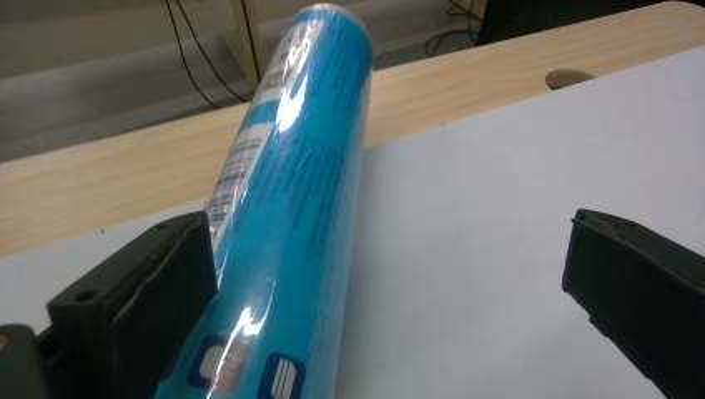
- Is the glossy blue cylindrical tube nearer the camera than the point at column 381, row 50 is?
- yes
